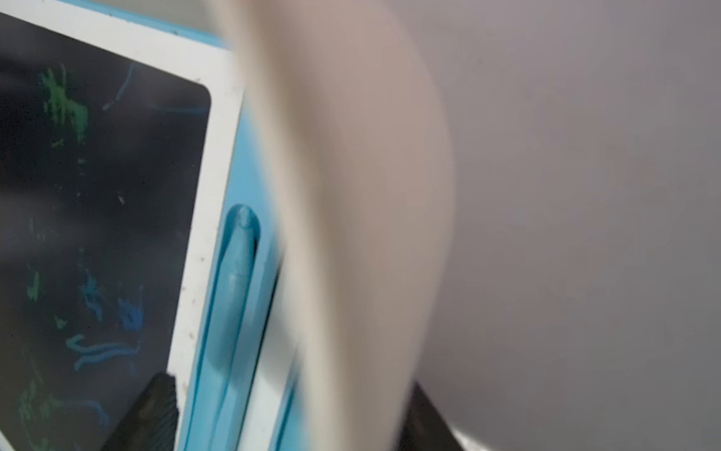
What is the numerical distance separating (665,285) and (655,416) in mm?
23

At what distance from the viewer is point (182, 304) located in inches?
4.12

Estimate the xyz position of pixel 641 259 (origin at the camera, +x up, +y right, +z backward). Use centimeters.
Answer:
(-0.4, 4.7, -8.6)

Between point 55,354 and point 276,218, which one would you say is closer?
point 276,218

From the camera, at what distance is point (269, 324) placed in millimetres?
94

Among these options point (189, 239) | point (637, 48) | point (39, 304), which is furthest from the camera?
point (39, 304)

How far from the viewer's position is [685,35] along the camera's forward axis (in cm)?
7.5

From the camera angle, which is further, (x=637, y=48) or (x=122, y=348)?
(x=122, y=348)

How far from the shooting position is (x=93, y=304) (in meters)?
0.12

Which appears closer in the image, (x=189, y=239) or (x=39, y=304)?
(x=189, y=239)

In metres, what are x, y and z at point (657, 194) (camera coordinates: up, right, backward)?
(0.006, 0.048, -0.082)

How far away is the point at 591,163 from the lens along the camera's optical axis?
8.4 cm

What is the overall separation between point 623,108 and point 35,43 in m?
0.14

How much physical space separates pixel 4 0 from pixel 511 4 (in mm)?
139

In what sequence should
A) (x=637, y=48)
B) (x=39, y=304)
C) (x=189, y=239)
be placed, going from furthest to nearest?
(x=39, y=304) > (x=189, y=239) > (x=637, y=48)

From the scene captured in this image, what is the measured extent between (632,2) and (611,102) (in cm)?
1.5

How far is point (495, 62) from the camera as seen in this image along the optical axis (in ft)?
0.28

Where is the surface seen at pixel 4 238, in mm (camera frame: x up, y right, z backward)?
(-6, -131, -134)

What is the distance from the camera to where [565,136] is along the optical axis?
3.32 inches

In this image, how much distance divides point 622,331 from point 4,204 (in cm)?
17.9

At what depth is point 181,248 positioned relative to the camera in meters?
0.10

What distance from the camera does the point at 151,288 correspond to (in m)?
0.11
